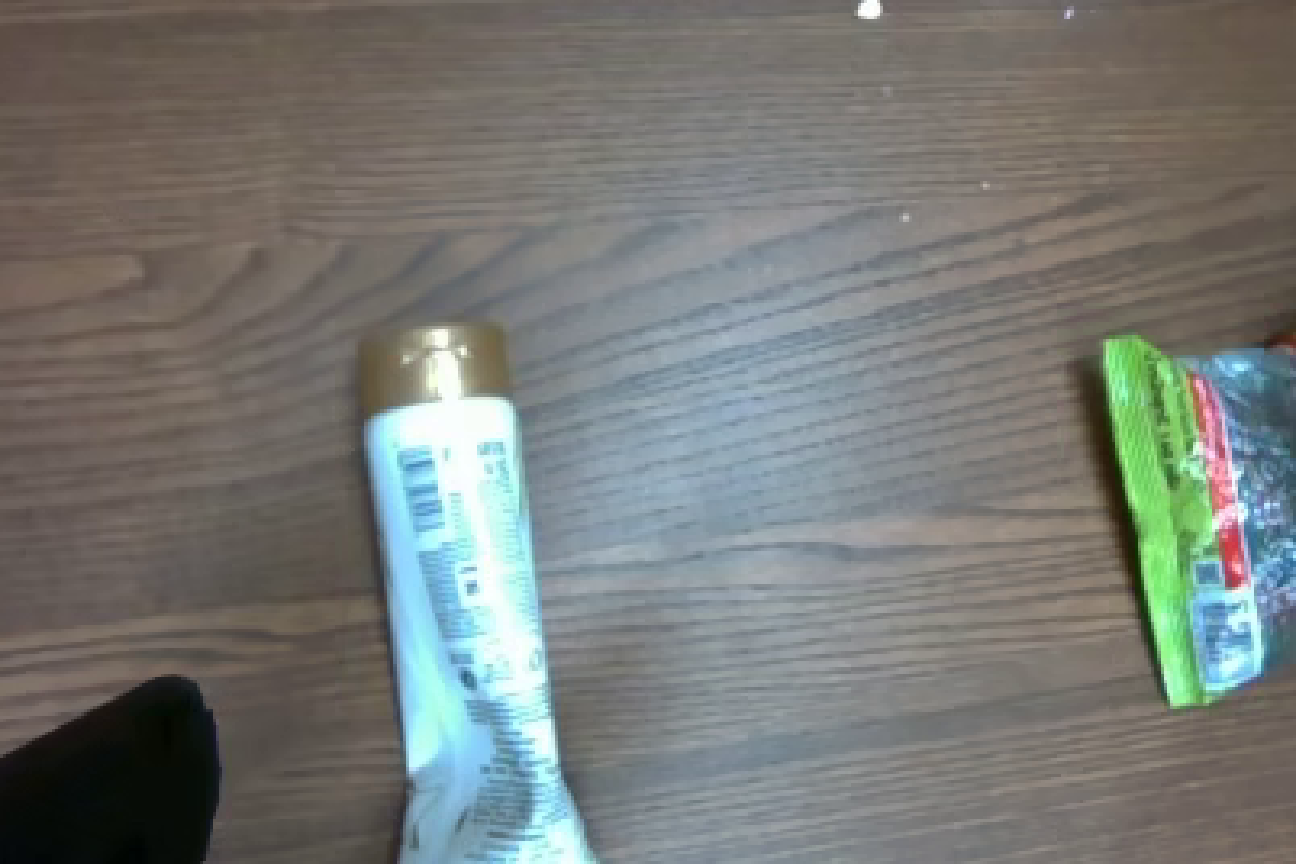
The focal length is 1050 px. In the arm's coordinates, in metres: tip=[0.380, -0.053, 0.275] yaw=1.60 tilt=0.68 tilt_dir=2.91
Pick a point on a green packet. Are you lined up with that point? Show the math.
Green packet: at (1239, 420)
Where the gripper would land, going straight down: (585, 617)
Offset right in the image ≈ 0.237 m
Offset up in the image ≈ 0.072 m
Image right, in the arm's axes = (cos(yaw), sin(yaw)) = (cos(1.60), sin(1.60)) = (-0.029, 1.000)
Image up, in the arm's axes = (-sin(yaw), cos(yaw)) = (-1.000, -0.029)
Move = offset right * image right + offset up * image up = 0.237 * (-0.029, 1.000) + 0.072 * (-1.000, -0.029) = (-0.079, 0.235) m
Goal = tip + move = (0.380, -0.053) + (-0.079, 0.235) = (0.301, 0.182) m
Distance to move = sqrt((-0.079)^2 + 0.235^2) = 0.248 m
Lined up (within 0.02 m)? 0.248 >= 0.02, so no
